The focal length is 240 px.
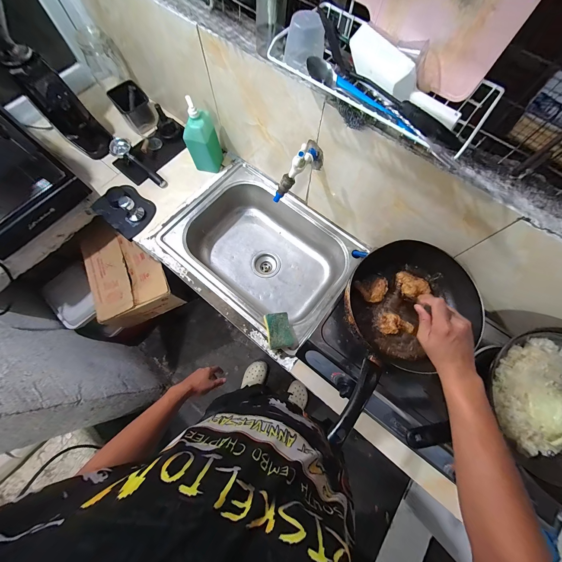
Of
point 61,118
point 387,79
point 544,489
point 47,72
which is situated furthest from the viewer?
point 61,118

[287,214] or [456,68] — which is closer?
[456,68]

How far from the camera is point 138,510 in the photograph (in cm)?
20.0

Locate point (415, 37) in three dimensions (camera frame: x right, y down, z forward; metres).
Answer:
(0.224, -0.407, 0.406)

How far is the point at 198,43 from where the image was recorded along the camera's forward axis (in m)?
0.617

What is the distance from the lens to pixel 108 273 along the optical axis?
3.228 feet

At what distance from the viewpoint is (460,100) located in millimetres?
426

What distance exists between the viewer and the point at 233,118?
77.5cm

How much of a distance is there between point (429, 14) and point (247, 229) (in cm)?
74.8

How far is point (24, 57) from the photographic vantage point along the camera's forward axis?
2.470 feet

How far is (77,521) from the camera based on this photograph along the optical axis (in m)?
0.189

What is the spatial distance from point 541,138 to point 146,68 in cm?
120.3

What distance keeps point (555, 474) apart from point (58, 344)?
153.5 centimetres

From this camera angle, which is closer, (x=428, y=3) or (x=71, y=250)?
(x=428, y=3)

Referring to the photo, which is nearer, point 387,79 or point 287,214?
point 387,79

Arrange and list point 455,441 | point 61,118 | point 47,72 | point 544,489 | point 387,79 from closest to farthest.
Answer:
point 455,441 → point 387,79 → point 544,489 → point 47,72 → point 61,118

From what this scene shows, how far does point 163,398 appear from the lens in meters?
0.554

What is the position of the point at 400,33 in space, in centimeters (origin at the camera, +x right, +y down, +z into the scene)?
(20.2, -42.0, 41.1)

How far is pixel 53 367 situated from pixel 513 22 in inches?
52.95

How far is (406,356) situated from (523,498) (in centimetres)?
27.0

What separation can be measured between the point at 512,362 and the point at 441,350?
302mm

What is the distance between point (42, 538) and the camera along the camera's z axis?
18.2 cm

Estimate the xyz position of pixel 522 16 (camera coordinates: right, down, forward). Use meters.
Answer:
(0.327, -0.358, 0.329)
